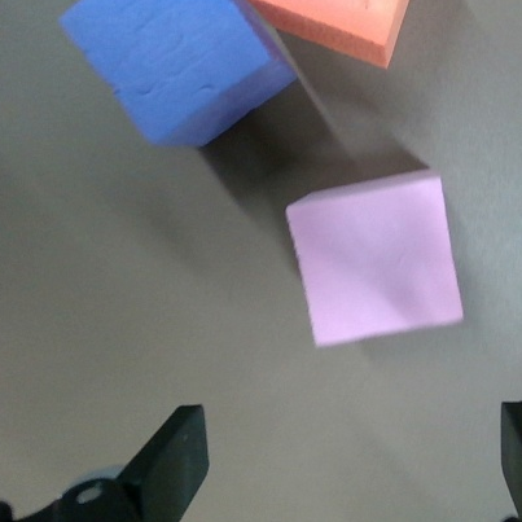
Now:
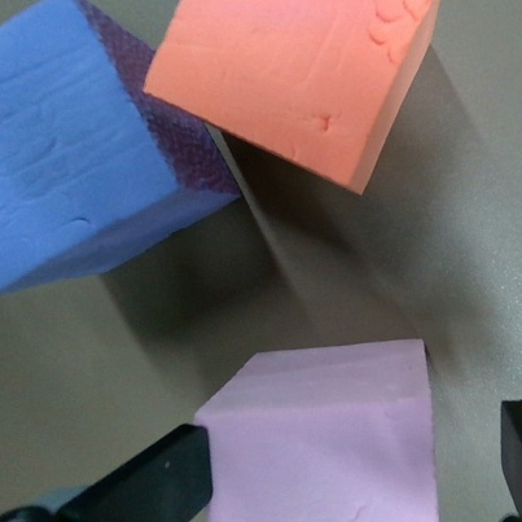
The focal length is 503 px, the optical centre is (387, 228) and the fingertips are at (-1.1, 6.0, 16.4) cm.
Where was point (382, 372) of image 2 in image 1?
[409, 177]
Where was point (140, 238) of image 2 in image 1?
[235, 110]
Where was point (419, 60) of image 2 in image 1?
out of view
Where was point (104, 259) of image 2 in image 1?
[212, 127]
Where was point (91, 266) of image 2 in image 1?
[202, 133]
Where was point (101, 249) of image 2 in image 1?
[215, 114]
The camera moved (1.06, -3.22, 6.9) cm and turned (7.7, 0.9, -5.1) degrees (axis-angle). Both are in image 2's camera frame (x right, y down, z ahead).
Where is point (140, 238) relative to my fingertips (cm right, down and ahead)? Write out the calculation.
Same point in image 1: (235, 110)
Lens distortion: small
Corrected for the turn = (235, 110) rotated by (-7.7, -0.9, 5.1) degrees = (238, 166)
Parallax in x = 238 − 140 = 98 px
Pixels from centre = 238 − 387 = -149 px
Depth = (focal length × move right − pixels from centre × move ahead) ÷ parallax = (503 × 1.06 − (-149) × 6.9) ÷ 98 = (533.18 − (-1028.1)) ÷ 98 = 1561.28 ÷ 98 = 15.9 cm
Right of the camera = (x − centre x) × depth ÷ focal length = (140 − 387) × 15.9 ÷ 503 = -7.8 cm
Down from the camera = (y − centre y) × depth ÷ focal length = (238 − 228) × 15.9 ÷ 503 = 0.3 cm
From the fingertips = (right, down, depth) − fingertips = (-7.8, 0.3, 15.9) − (-1.1, 6.0, 16.4) = (-6.7, -5.7, -0.5) cm
Between the fingers? no
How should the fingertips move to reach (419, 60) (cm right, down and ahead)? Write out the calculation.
Same point in image 1: out of view, so can't triangulate
Estimated depth ≈ 16.0 cm
Right of the camera = (x − centre x) × depth ÷ focal length = (419 − 387) × 16.0 ÷ 503 = 1.0 cm
Down from the camera = (y − centre y) × depth ÷ focal length = (60 − 228) × 16.0 ÷ 503 = -5.3 cm
From the fingertips = (right, down, depth) − fingertips = (1.0, -5.3, 16.0) − (-1.1, 6.0, 16.4) = (2.1, -11.3, -0.4) cm
Between the fingers? no
